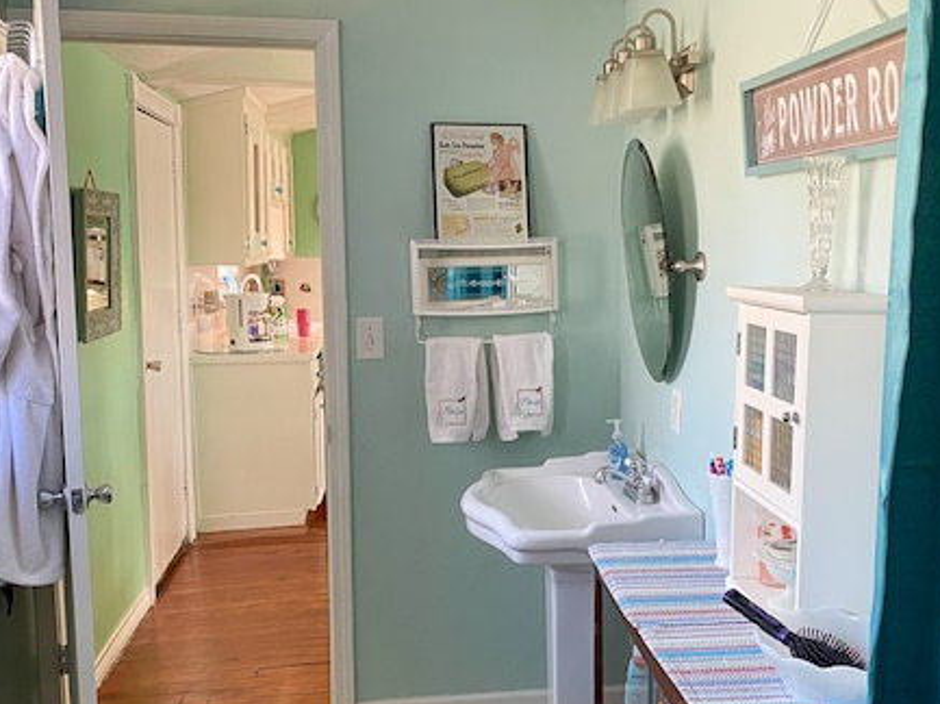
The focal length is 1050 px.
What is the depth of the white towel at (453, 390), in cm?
313.5
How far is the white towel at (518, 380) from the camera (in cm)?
317.4
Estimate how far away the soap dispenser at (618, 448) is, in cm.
286.7
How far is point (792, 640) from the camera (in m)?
1.515
